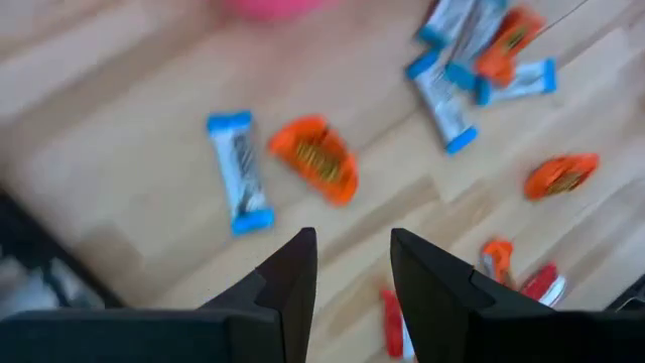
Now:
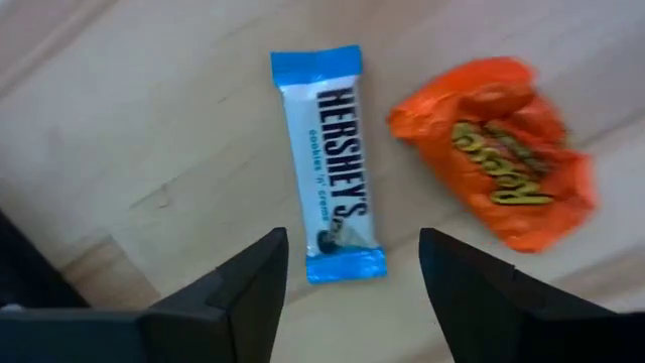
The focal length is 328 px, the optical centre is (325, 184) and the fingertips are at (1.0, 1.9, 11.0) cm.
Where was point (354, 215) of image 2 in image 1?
[255, 193]
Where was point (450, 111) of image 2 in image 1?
[295, 140]
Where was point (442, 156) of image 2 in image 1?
[295, 161]
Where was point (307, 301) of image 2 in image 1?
[232, 249]
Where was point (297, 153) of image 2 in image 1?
[224, 164]
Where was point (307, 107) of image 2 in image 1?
[228, 141]
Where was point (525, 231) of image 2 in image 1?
[337, 196]
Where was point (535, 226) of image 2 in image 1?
[341, 193]
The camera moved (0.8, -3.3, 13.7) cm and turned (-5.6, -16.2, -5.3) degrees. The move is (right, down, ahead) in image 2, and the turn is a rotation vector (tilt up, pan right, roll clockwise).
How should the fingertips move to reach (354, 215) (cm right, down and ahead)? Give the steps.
In image 1: (255, 193)
Lens distortion: small
Without the rotation = (255, 193) rotated by (5.6, 16.2, 5.3) degrees = (350, 159)
Parallax in y = 159 - 215 = -56 px
Pixels from centre = 159 - 184 = -25 px
Depth = (focal length * move down - pixels from centre * move ahead) / parallax = (328 * (-3.3) - (-25) * 13.7) / (-56) = (-1082.4 - (-342.5)) / (-56) = -739.9 / (-56) = 13.2 cm
Right of the camera = (x - centre x) * depth / focal length = (354 - 325) * 13.2 / 328 = 1.2 cm
Down from the camera = (y - centre y) * depth / focal length = (215 - 184) * 13.2 / 328 = 1.2 cm
From the fingertips = (right, down, depth) - fingertips = (1.2, 1.2, 13.2) - (1.0, 1.9, 11.0) = (0.2, -0.7, 2.2) cm
Is that point where the fingertips would close? no
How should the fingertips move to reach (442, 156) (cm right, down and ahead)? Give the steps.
In image 1: (295, 161)
Lens distortion: too large to triangulate
Depth ≈ 12.1 cm
Right of the camera = (x - centre x) * depth / focal length = (442 - 325) * 12.1 / 328 = 4.3 cm
Down from the camera = (y - centre y) * depth / focal length = (156 - 184) * 12.1 / 328 = -1.0 cm
From the fingertips = (right, down, depth) - fingertips = (4.3, -1.0, 12.1) - (1.0, 1.9, 11.0) = (3.3, -2.9, 1.1) cm
Is that point where the fingertips would close? no
